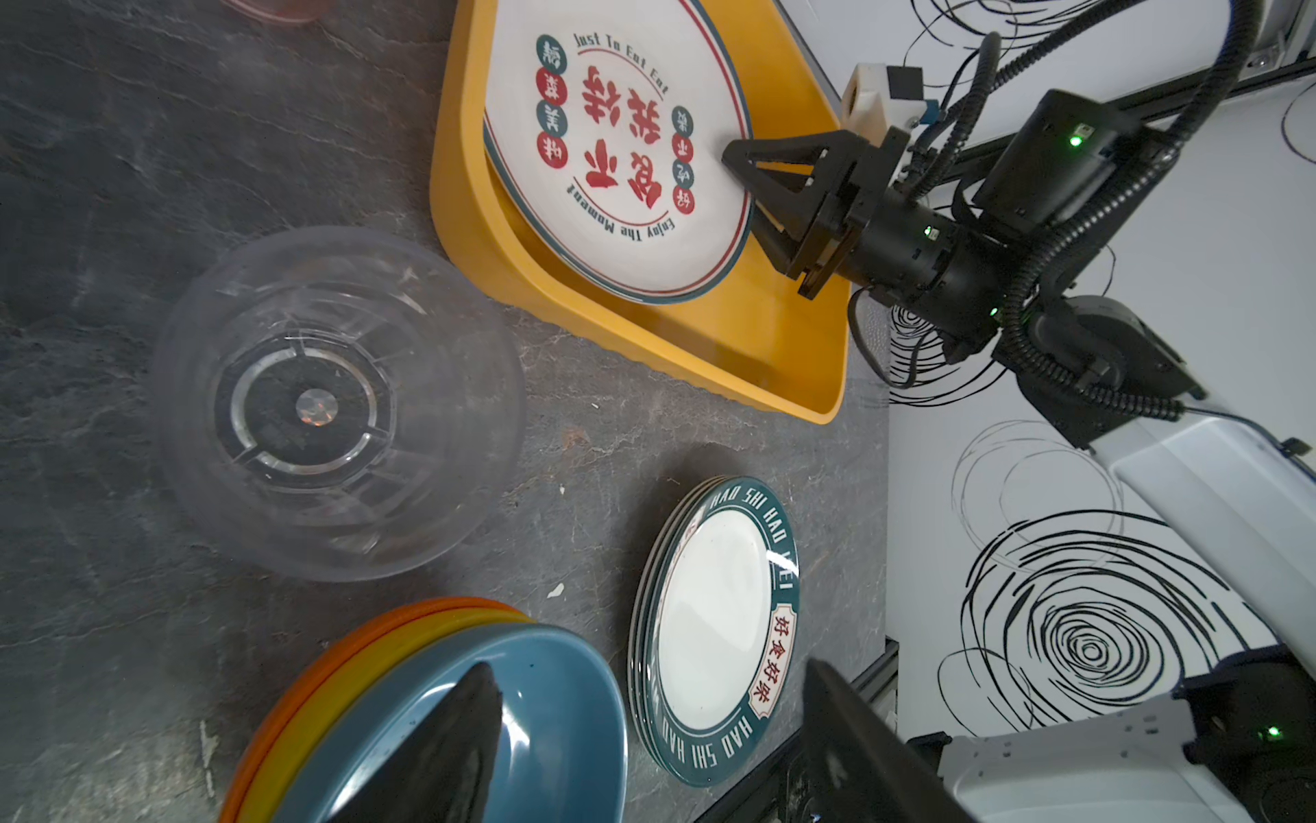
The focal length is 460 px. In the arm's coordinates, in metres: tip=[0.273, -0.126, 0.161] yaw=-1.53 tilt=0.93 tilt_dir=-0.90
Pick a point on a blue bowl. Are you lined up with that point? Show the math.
Blue bowl: pixel (542, 712)
Where the gripper would land, going straight down: (383, 554)
Offset right in the image ≈ 0.039 m
Offset up in the image ≈ -0.057 m
Image right, in the arm's axes = (cos(yaw), sin(yaw)) = (cos(-1.53), sin(-1.53)) = (0.041, -0.999)
Image up, in the arm's axes = (-sin(yaw), cos(yaw)) = (0.999, 0.041)
Move = offset right × image right + offset up × image up = 0.039 × (0.041, -0.999) + (-0.057) × (0.999, 0.041) = (-0.055, -0.041) m
Goal = tip + move = (0.273, -0.126) + (-0.055, -0.041) = (0.218, -0.167) m
Length of the move = √((-0.055)² + (-0.041)²) = 0.069 m
Lined up (within 0.02 m)? 0.069 ≥ 0.02, so no
